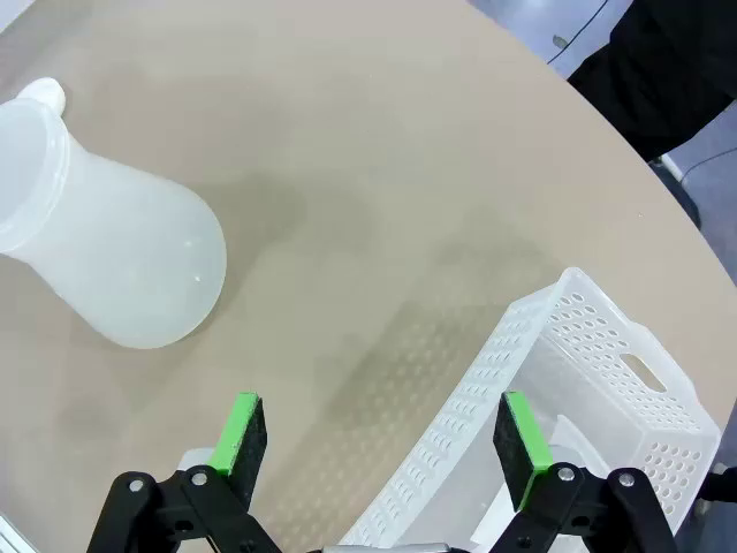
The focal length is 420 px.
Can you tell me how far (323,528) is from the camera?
0.24 m

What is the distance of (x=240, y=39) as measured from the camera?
0.905ft

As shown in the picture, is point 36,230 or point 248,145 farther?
point 248,145

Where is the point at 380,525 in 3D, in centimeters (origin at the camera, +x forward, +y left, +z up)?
(20.7, -0.5, -13.5)

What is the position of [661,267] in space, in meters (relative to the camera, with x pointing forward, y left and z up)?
(0.320, -0.267, 0.015)

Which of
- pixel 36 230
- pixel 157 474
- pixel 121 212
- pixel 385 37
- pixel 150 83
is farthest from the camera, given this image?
pixel 385 37

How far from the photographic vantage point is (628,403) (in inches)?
11.38

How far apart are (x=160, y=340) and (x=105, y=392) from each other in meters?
0.06

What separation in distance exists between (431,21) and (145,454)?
40.0 centimetres

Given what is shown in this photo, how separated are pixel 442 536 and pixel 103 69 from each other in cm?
43.8

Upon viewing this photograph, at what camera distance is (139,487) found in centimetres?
8.0

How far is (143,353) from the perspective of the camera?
0.782ft

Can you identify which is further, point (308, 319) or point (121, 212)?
point (308, 319)

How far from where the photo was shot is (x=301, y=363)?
0.26 m

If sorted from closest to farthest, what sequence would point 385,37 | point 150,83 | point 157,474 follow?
point 157,474 < point 150,83 < point 385,37

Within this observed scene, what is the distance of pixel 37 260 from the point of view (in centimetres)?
10.5

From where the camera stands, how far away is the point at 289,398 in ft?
0.82

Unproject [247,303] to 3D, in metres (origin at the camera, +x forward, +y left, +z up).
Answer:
(0.254, 0.078, -0.012)

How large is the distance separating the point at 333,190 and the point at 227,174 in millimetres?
73

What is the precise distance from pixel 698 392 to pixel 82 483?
1.753ft

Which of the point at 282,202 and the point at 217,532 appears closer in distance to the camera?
the point at 217,532

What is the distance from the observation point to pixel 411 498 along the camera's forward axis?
0.20m

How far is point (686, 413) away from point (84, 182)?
384 millimetres
